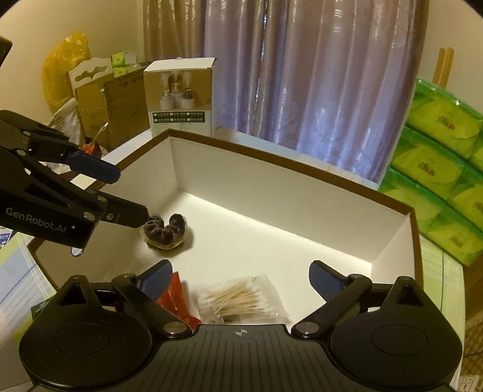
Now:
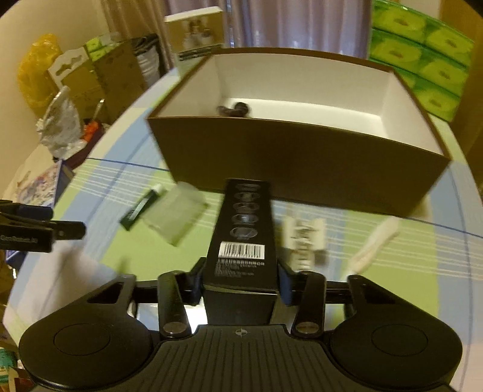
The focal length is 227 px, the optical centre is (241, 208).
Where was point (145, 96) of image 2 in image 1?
[115, 152]
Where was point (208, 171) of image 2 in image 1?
hidden
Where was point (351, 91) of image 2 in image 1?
[339, 228]
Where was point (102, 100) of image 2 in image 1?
[106, 124]
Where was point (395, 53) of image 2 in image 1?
[425, 168]
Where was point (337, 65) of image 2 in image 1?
[327, 191]
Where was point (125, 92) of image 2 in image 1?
[134, 121]
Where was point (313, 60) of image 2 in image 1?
[293, 176]
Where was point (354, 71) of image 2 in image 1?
[351, 204]
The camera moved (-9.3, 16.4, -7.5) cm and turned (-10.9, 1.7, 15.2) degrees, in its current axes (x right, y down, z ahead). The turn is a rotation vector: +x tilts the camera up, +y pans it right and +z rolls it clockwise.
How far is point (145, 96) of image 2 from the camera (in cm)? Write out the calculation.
Match in image 1: (115, 152)
Lens distortion: too large to triangulate
Depth by eye ≈ 50.2 cm
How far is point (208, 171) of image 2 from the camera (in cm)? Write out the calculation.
Match in image 1: hidden, so can't triangulate
Depth by eye ≈ 27.5 cm
